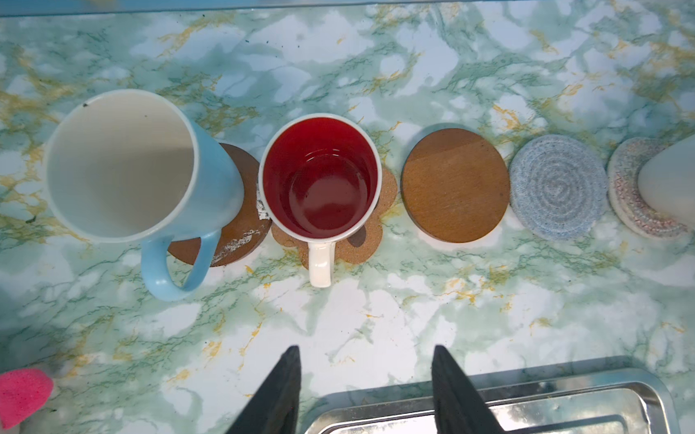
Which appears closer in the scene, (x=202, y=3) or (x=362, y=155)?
(x=362, y=155)

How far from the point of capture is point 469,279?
273mm

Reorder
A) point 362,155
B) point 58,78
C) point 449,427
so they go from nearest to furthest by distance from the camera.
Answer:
1. point 449,427
2. point 362,155
3. point 58,78

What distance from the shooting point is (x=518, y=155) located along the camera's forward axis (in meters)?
0.277

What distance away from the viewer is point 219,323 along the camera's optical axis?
272 millimetres

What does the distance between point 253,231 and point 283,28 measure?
21.1cm

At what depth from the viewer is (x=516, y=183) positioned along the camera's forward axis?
0.898ft

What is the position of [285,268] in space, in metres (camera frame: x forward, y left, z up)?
(0.277, 0.060, -0.047)

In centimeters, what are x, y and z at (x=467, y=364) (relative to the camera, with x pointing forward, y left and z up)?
(26.5, -11.6, -13.2)

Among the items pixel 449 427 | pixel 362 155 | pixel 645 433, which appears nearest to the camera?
pixel 449 427

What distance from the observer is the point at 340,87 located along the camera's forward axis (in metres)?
0.292

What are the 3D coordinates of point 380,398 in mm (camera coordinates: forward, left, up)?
(263, -32, -159)

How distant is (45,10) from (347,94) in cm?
33.8

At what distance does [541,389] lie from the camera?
9.97 inches

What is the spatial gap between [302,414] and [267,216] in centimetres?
17.5

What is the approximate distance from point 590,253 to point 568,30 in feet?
0.793

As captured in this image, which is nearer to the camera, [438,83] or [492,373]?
[492,373]

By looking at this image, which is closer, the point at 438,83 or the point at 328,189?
the point at 328,189

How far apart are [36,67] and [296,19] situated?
0.274 metres

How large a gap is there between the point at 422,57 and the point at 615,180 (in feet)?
0.790

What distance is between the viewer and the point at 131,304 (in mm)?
276

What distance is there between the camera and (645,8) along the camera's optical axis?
11.98 inches

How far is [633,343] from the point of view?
0.266 metres
